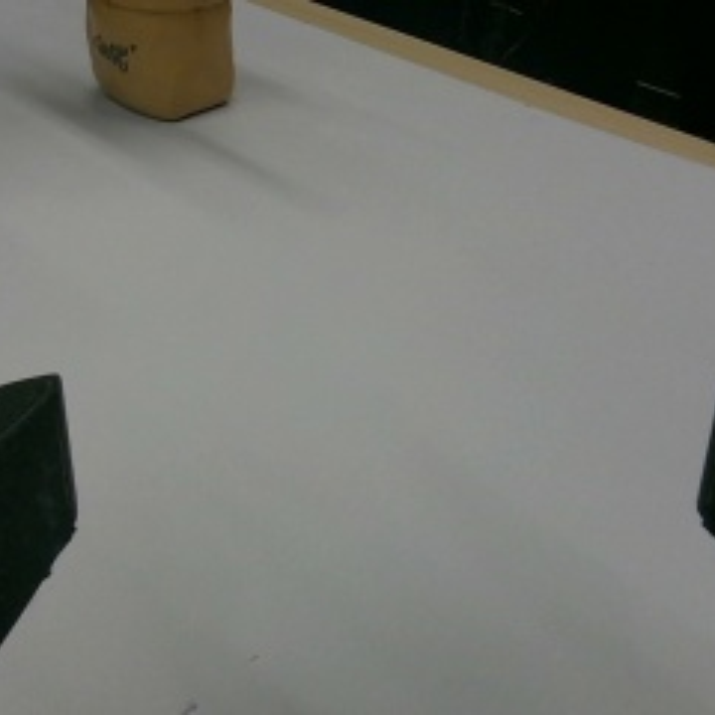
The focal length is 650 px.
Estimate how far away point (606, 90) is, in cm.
168.8
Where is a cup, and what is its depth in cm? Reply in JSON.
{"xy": [159, 52], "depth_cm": 33.2}
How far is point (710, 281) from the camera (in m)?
0.281
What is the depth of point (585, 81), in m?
1.703
